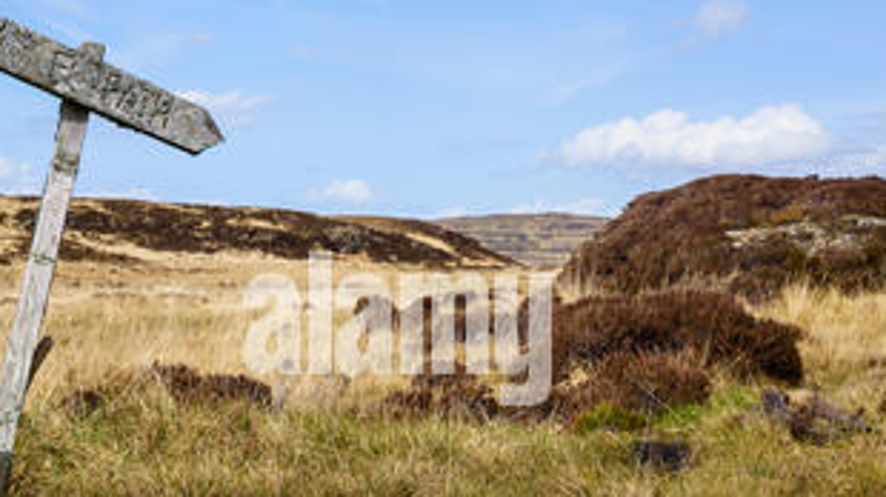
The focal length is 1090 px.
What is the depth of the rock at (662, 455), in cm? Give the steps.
Endpoints: (633, 451), (690, 455)
Real size ≈ 39.1 cm
Apparent size = √((690 - 633)² + (455 - 451)²) = 57 px
Distance = focal length · real size / apparent size = 1090 · 39.1 / 57 = 747.7 cm
